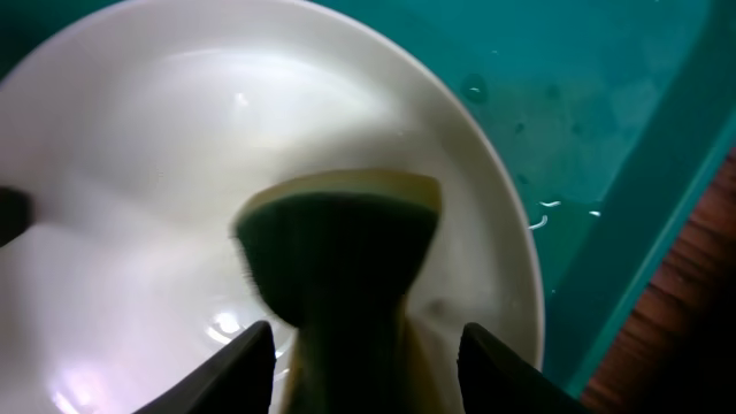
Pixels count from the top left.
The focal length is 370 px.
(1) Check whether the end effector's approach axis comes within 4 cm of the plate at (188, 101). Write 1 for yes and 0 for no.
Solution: 0
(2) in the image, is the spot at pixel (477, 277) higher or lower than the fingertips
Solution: higher
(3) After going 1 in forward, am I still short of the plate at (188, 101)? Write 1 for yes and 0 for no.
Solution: 1
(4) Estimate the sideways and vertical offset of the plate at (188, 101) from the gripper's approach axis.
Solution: left by 5.9 cm, up by 5.1 cm
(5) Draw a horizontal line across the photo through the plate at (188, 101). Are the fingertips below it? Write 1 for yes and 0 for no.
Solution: 1
